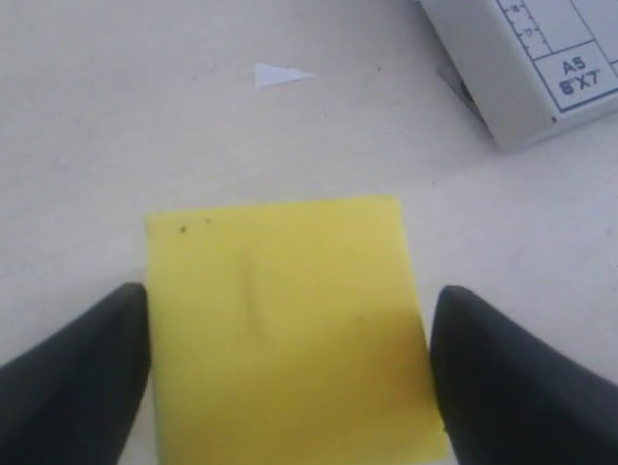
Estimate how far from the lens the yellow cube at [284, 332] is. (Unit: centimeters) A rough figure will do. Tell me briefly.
Somewhere near 12 centimetres.
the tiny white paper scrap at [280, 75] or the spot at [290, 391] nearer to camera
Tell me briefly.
Pretty sure it's the spot at [290, 391].
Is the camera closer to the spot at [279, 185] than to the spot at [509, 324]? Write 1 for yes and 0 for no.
0
